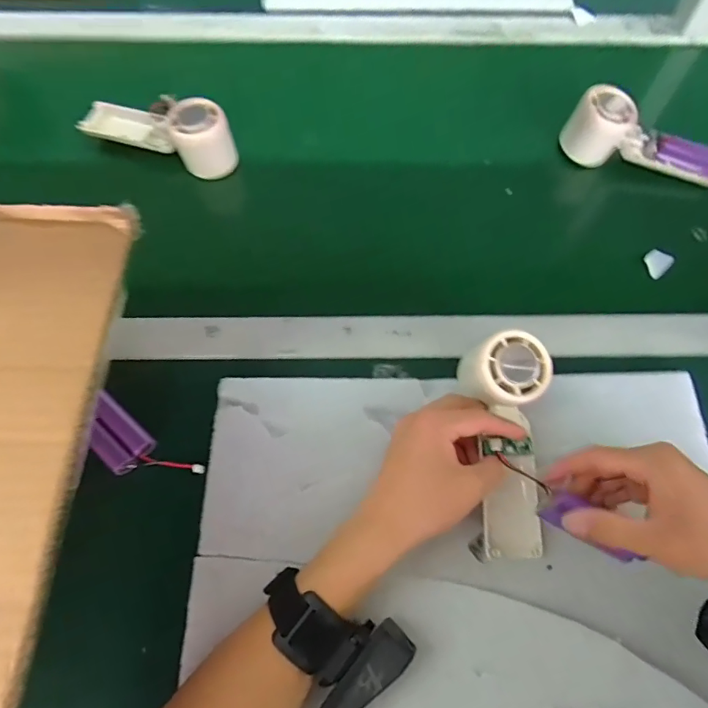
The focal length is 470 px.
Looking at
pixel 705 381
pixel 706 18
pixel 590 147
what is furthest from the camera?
pixel 706 18

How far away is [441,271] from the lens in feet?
1.933

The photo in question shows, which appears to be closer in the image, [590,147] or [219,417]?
[219,417]

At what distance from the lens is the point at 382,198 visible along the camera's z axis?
0.617 meters

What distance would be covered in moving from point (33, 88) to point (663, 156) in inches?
41.83

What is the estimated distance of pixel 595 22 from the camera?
0.606 m

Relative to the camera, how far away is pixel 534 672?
291 millimetres

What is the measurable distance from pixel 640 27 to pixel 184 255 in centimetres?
65.7

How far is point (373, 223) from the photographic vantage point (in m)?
0.630

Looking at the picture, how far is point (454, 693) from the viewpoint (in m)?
0.296

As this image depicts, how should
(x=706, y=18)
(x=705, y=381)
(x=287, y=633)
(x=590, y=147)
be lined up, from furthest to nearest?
1. (x=706, y=18)
2. (x=590, y=147)
3. (x=705, y=381)
4. (x=287, y=633)

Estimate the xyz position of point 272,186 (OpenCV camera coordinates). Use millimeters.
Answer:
(-115, -236, 668)

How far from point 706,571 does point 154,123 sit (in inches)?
24.07

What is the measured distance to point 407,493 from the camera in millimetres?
295

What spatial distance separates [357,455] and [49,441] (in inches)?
8.22

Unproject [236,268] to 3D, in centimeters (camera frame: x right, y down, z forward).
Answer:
(-16.5, -12.1, 66.7)

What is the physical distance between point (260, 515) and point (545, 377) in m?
0.240

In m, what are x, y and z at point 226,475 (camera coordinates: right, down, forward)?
(-0.100, 0.096, 0.368)

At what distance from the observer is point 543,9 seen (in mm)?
624

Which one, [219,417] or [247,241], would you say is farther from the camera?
[247,241]

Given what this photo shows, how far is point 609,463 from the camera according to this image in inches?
11.73

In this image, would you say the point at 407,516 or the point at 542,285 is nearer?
the point at 407,516

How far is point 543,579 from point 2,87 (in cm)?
115.7
